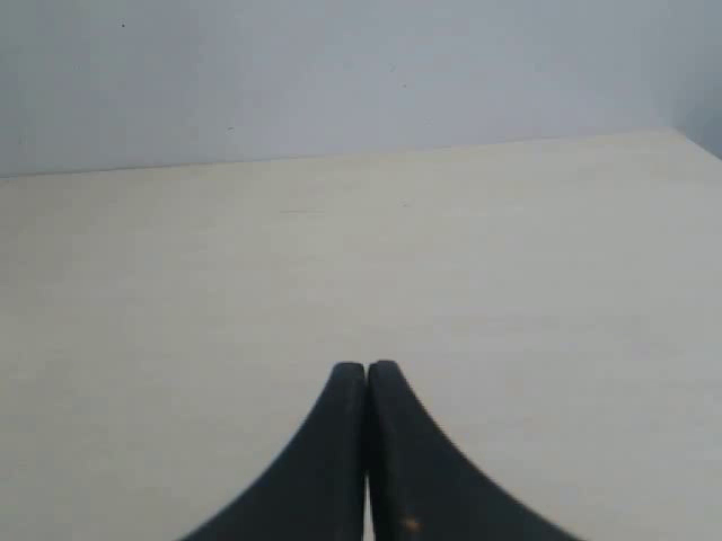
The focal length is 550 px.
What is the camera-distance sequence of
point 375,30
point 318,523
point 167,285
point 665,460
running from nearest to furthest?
point 318,523
point 665,460
point 167,285
point 375,30

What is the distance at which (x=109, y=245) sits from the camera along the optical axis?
539mm

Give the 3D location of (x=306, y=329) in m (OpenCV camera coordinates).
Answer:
(-0.040, 0.061, 0.416)

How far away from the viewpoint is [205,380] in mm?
379

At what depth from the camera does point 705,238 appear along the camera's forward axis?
1.597ft

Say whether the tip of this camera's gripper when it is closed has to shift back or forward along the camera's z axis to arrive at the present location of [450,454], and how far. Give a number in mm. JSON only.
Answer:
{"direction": "back", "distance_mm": 39}

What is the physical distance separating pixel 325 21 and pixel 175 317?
352 millimetres

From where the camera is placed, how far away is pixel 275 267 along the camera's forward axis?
0.488 meters

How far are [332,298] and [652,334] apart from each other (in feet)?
0.765

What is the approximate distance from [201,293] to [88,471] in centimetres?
16.9

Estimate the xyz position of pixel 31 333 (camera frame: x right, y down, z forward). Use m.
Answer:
(-0.253, 0.065, 0.432)

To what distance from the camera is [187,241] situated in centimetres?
53.7

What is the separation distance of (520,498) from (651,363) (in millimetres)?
141

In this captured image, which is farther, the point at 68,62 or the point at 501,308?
the point at 68,62

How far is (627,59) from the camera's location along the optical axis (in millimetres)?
628

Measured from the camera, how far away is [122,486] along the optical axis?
31.3cm

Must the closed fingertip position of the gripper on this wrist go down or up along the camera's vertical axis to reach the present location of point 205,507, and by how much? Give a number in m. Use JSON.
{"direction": "down", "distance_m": 0.105}

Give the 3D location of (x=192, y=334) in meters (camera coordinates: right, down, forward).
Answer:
(-0.126, 0.065, 0.421)

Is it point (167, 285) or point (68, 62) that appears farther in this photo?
point (68, 62)

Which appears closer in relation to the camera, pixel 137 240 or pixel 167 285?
pixel 167 285

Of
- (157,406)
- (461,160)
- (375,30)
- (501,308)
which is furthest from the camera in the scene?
(461,160)

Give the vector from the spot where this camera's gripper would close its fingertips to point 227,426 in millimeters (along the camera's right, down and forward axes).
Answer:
(-83, 76, 224)

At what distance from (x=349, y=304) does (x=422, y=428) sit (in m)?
0.349

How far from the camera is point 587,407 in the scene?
339 millimetres

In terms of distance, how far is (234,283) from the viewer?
0.473 metres

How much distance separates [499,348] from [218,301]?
223 mm

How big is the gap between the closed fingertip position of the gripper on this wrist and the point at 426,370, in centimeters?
26.0
